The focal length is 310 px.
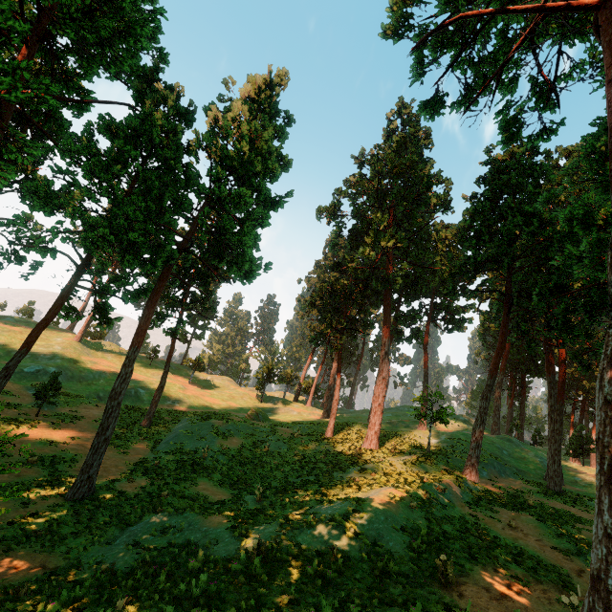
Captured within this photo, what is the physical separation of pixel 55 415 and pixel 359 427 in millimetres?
28715

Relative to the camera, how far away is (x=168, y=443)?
80.3 feet

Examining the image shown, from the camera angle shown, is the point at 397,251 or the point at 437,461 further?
the point at 397,251

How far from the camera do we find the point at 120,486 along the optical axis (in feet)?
54.7

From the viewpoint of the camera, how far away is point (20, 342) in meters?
37.3

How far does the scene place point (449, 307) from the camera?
43.2 m

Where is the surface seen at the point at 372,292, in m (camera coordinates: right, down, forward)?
(7.47, -1.56, 34.38)

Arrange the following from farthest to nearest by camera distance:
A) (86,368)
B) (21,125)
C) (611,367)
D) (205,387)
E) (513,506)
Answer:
(205,387)
(86,368)
(21,125)
(513,506)
(611,367)

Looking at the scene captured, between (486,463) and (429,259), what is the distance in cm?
2184

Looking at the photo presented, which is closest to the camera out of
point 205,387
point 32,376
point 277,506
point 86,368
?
point 277,506

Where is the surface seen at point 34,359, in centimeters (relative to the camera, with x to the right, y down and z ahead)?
(-3106, 608, 3506)

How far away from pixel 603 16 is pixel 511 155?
2058cm

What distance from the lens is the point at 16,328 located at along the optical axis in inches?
1625

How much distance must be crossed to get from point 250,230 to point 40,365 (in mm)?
29102

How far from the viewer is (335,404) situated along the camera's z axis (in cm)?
3141

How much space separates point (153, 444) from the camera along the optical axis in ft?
82.3

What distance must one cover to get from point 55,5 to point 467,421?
59844 mm

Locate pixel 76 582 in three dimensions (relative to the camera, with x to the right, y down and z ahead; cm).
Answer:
(-735, 884, 977)

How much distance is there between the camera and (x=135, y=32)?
14.4 m

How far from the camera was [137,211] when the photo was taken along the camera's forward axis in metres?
16.2

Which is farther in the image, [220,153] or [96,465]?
[220,153]

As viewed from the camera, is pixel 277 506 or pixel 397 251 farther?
pixel 397 251

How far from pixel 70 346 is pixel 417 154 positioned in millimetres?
51509
